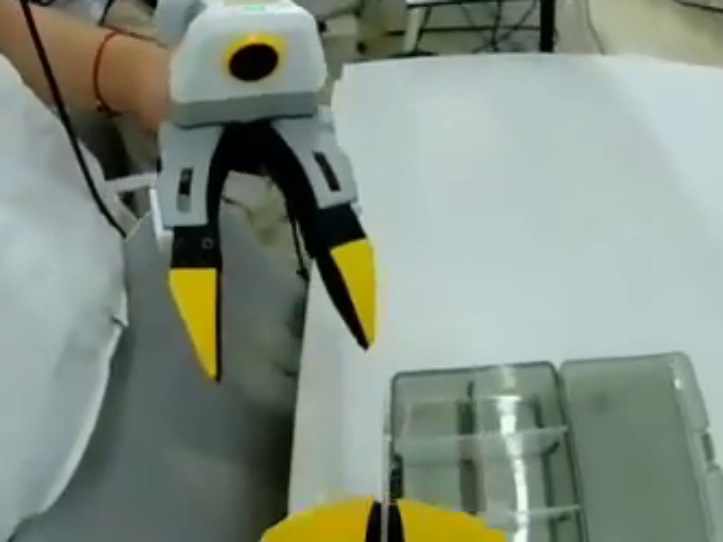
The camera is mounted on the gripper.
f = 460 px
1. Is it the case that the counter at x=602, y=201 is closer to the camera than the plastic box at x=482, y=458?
No
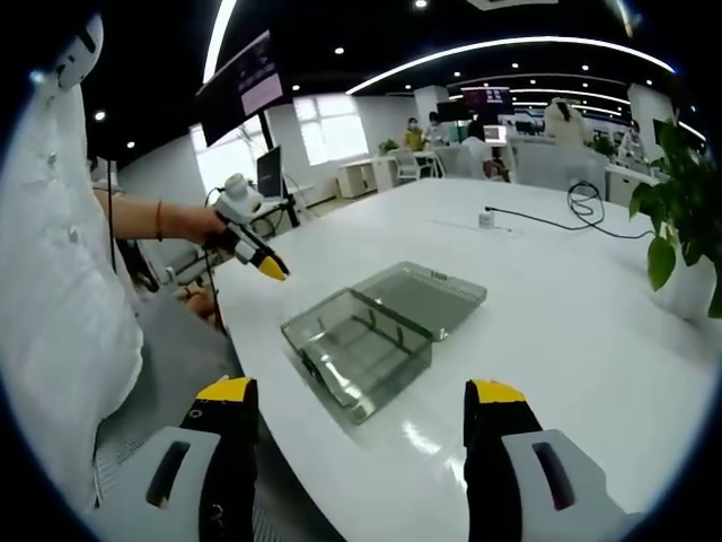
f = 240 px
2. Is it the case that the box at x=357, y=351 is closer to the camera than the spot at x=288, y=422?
No
